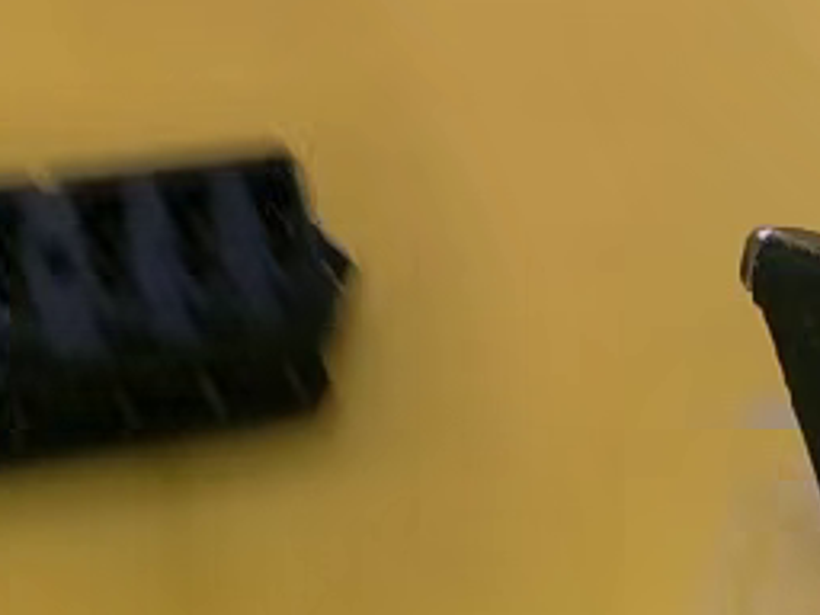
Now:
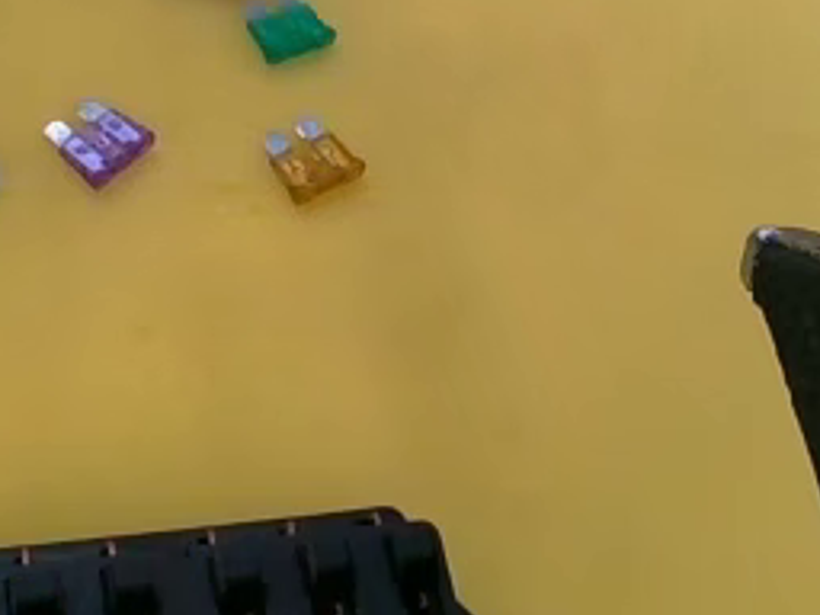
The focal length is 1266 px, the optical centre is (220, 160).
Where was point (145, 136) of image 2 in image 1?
out of view
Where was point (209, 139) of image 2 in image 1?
out of view
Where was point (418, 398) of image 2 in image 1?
[288, 68]
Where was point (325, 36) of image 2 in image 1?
out of view
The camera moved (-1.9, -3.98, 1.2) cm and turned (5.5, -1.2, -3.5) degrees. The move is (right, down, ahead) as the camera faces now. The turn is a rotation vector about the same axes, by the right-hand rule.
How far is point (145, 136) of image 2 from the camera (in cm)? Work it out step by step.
Match in image 1: out of view, so can't triangulate
Depth by eye ~ 26.9 cm
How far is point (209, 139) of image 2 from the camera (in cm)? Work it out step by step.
Match in image 1: out of view, so can't triangulate
Depth by eye ~ 27.5 cm
